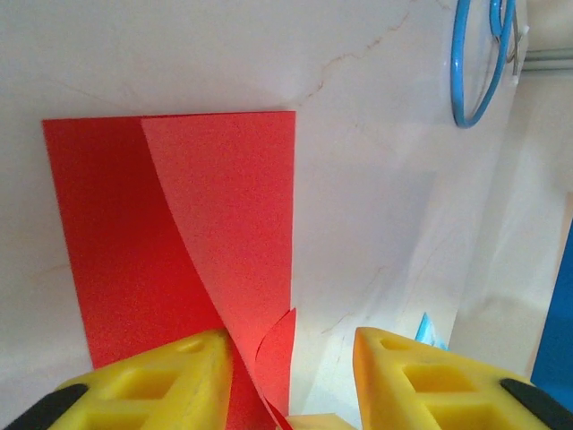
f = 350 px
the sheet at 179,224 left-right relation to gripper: left
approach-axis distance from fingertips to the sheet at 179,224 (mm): 37
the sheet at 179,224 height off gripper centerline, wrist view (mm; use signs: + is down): -17
